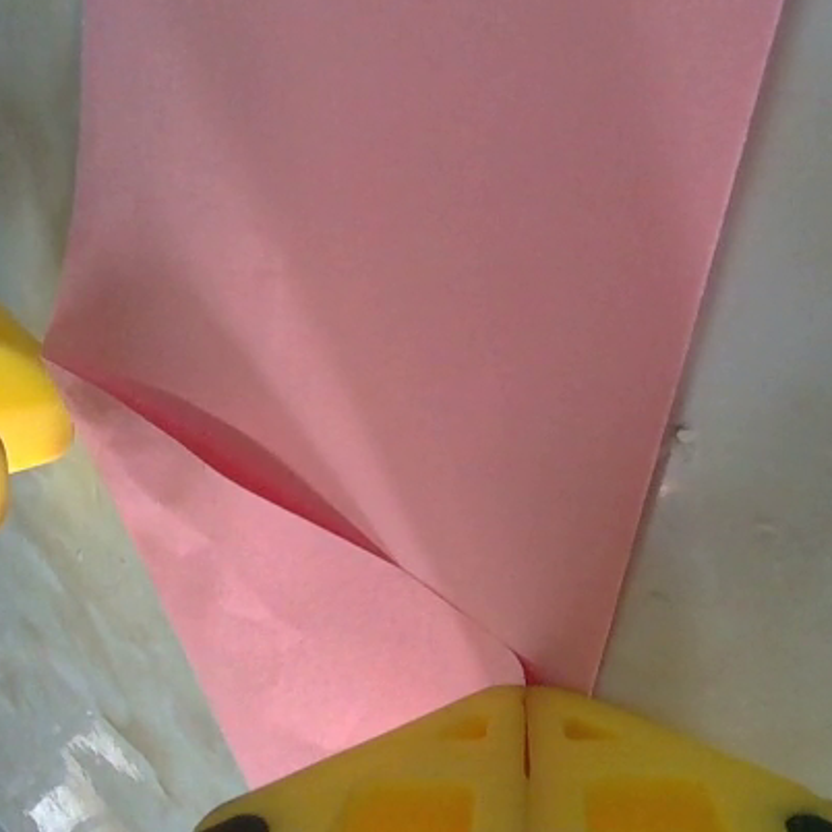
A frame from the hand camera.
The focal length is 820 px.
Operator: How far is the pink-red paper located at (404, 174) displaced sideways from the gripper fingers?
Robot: My estimate is 1.3 cm left.
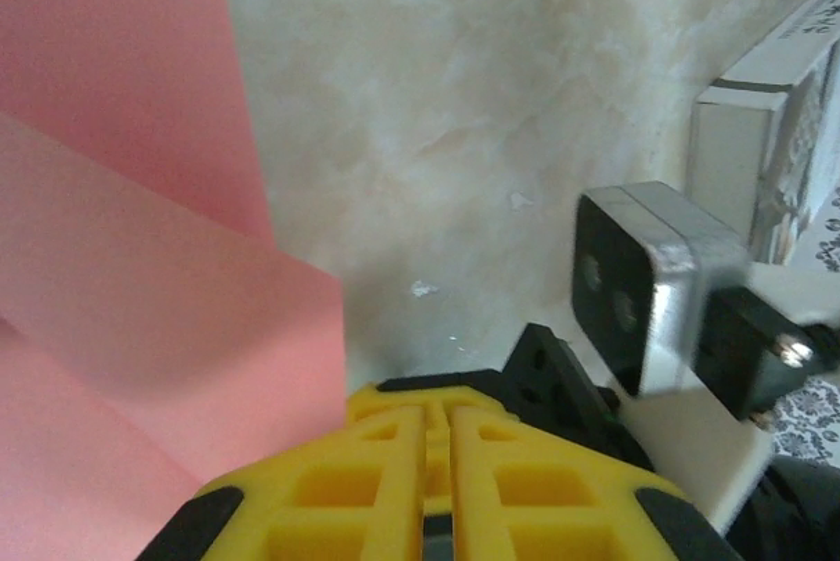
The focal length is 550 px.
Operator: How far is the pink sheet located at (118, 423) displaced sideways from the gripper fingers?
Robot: My estimate is 6.8 cm left.
